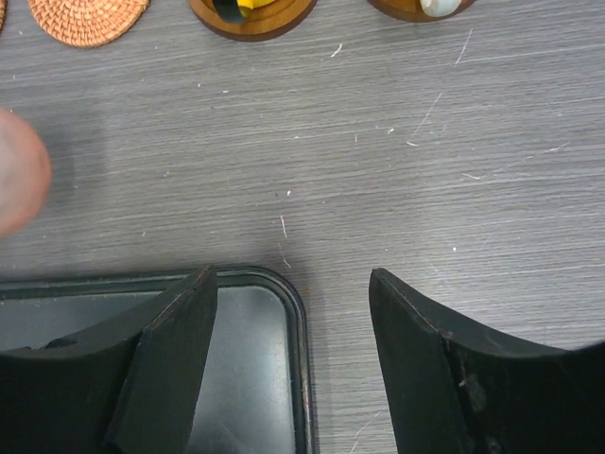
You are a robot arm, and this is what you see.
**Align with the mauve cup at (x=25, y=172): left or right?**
left

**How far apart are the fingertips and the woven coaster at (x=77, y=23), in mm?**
280

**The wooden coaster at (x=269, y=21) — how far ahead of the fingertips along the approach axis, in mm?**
206

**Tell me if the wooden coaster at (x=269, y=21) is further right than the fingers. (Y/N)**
N.

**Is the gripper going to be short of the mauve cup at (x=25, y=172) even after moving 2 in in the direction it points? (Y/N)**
Y.

